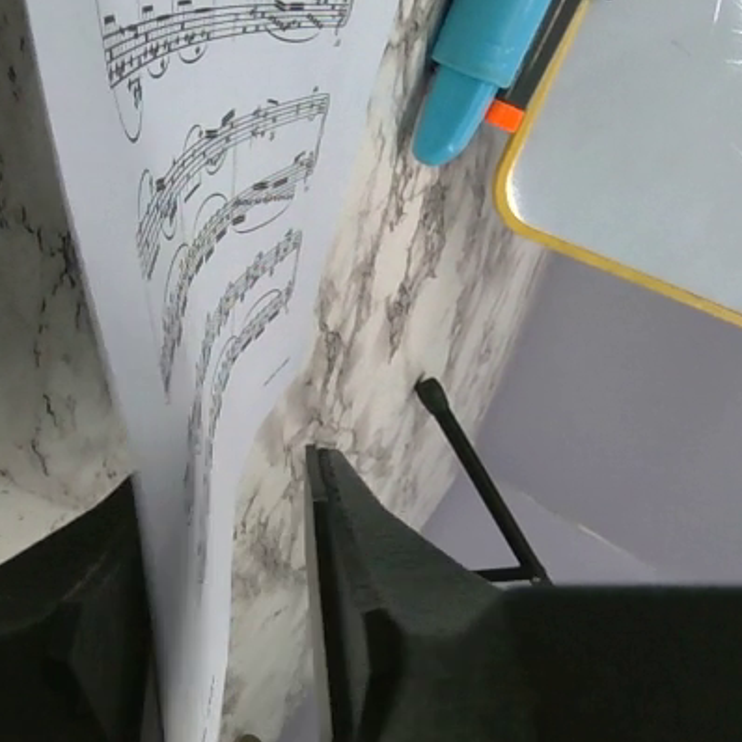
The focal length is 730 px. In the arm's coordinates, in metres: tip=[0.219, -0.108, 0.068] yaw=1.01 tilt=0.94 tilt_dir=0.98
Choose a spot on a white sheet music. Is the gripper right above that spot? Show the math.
White sheet music: pixel (211, 45)
Where the gripper would land: (41, 330)
Gap right in the picture: about 0.063 m
Gap up in the picture: about 0.044 m
Picture right, in the arm's axes = (cos(yaw), sin(yaw)) = (cos(1.01), sin(1.01)) = (0.532, 0.847)
Picture up, in the arm's axes = (-sin(yaw), cos(yaw)) = (-0.847, 0.532)
Move = gap right * picture right + gap up * picture up = 0.063 * (0.532, 0.847) + 0.044 * (-0.847, 0.532) = (-0.004, 0.077) m
Target = tip + move = (0.219, -0.108) + (-0.004, 0.077) = (0.215, -0.031) m
Length of the move = sqrt((-0.004)^2 + 0.077^2) = 0.077 m
Lined up (within 0.02 m)? 0.077 >= 0.02, so no
